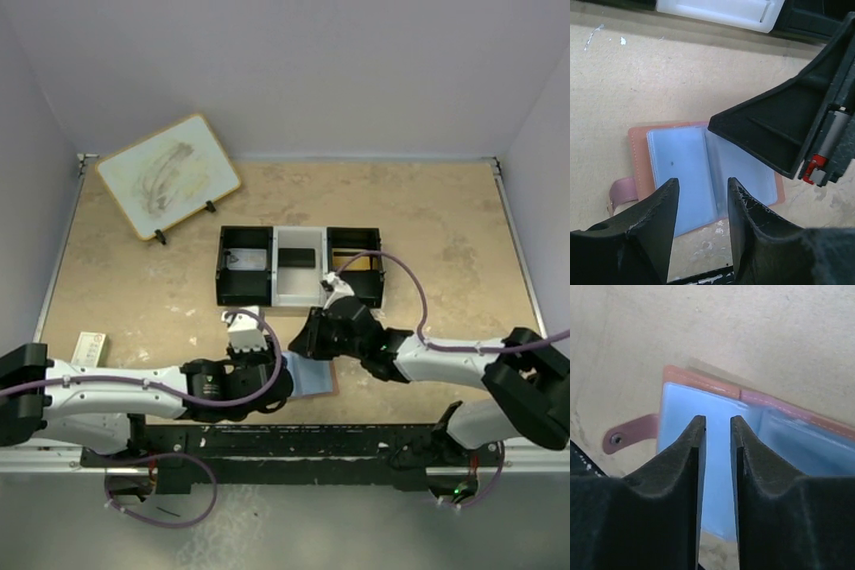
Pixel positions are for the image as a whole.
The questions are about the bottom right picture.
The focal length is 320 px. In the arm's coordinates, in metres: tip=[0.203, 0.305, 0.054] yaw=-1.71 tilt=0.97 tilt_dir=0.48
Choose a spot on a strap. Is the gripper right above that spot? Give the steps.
Strap: at (630, 433)
Going straight down, the gripper lands at: (757, 410)
Gap right in the picture ≈ -0.093 m
Gap up in the picture ≈ -0.026 m
Picture right, in the arm's axes = (cos(yaw), sin(yaw)) = (cos(-1.71), sin(-1.71)) = (-0.139, -0.990)
Picture up, in the arm's axes = (-sin(yaw), cos(yaw)) = (0.990, -0.139)
Move = gap right × picture right + gap up × picture up = -0.093 × (-0.139, -0.990) + (-0.026) × (0.990, -0.139) = (-0.013, 0.096) m
Goal = tip + move = (0.203, 0.305) + (-0.013, 0.096) = (0.190, 0.401) m
Distance to move = √((-0.013)² + 0.096²) = 0.097 m
Lined up (within 0.02 m)? 0.097 ≥ 0.02, so no
